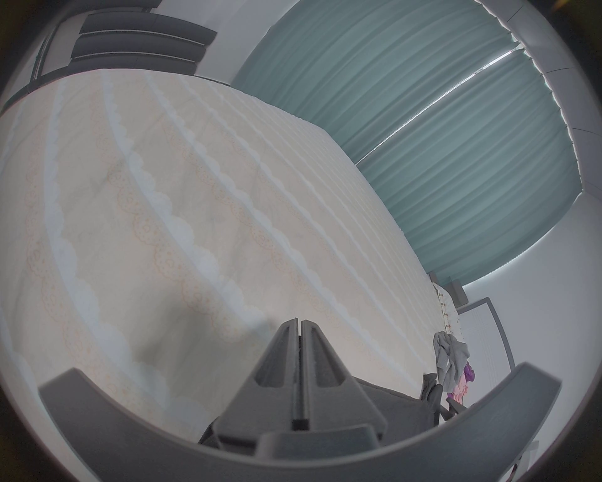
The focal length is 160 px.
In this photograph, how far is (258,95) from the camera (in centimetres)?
134.3

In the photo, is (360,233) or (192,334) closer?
(192,334)

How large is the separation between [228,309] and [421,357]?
1.577ft

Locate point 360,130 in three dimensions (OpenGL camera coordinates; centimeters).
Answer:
(49.9, 92.2, -114.9)

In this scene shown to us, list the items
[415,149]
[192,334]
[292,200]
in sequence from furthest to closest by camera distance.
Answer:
[415,149], [292,200], [192,334]

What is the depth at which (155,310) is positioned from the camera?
0.071 meters

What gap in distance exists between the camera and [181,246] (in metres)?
0.100

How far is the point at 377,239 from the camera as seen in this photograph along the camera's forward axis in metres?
0.430

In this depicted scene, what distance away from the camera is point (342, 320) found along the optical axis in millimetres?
177

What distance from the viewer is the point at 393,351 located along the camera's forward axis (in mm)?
221

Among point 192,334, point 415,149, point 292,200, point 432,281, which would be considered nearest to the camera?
point 192,334

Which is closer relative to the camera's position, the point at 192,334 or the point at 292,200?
the point at 192,334

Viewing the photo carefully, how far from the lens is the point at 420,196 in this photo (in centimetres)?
116.3

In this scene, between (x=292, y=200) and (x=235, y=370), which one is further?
(x=292, y=200)

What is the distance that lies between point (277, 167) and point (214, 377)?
266 mm

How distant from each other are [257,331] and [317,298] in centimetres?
7.8

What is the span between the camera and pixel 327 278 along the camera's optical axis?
196 millimetres

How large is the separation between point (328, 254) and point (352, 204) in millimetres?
255

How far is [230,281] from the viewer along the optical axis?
115mm

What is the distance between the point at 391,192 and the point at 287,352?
151.0 cm

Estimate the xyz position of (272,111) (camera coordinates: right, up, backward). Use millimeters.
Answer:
(-86, 405, -422)

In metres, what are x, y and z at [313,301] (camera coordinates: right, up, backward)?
(0.014, -0.063, -0.162)

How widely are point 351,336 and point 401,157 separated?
1438 mm
